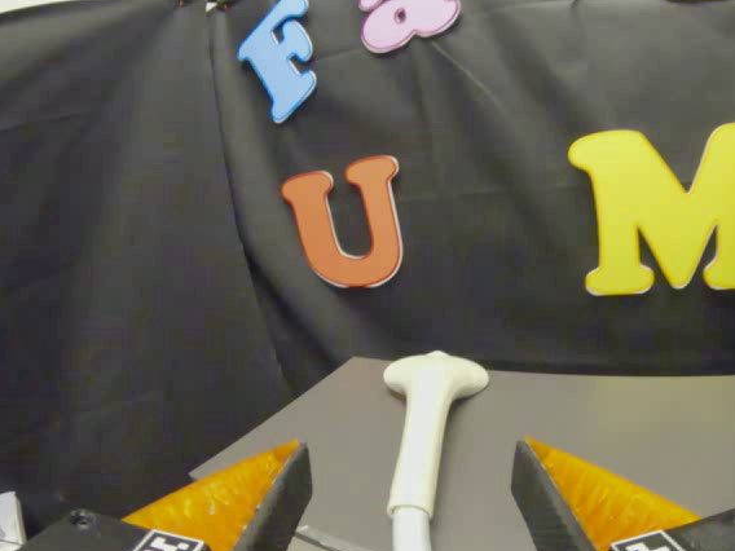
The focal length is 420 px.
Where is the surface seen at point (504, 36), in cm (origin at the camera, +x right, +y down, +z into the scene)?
(21.9, -48.2, 58.3)

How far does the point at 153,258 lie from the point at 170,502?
35.21 inches

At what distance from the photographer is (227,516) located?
9.0 cm

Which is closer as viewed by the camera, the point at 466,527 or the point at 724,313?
the point at 466,527

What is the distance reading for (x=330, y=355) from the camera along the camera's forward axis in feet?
3.19

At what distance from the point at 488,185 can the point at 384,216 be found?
22.3 cm

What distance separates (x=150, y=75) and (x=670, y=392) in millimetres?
1207

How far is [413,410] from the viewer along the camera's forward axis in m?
0.36

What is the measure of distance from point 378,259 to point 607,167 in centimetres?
49.0

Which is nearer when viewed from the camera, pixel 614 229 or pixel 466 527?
pixel 466 527

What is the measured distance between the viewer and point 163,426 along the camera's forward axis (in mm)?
850

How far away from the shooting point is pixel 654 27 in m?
0.43

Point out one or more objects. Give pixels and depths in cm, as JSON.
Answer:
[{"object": "white plastic garment steamer wand", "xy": [422, 445], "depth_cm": 30.3}, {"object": "grey worktop", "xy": [683, 432], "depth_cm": 26.1}]

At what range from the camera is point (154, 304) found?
864 millimetres

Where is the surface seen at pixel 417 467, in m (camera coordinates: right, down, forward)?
(0.033, 0.164, 0.278)

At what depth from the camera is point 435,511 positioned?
0.27 meters

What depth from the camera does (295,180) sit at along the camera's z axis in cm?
91.4

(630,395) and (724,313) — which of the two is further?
(724,313)
